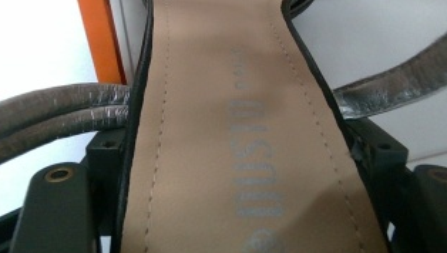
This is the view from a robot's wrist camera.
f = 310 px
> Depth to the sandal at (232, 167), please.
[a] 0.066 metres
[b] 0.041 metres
[a] 0.066 metres
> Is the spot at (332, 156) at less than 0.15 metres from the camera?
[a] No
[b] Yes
[b] Yes
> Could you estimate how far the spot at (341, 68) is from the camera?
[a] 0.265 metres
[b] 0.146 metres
[b] 0.146 metres
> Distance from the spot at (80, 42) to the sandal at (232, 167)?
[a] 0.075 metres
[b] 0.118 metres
[b] 0.118 metres
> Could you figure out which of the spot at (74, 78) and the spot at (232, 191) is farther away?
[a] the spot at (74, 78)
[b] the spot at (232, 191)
[a] the spot at (74, 78)
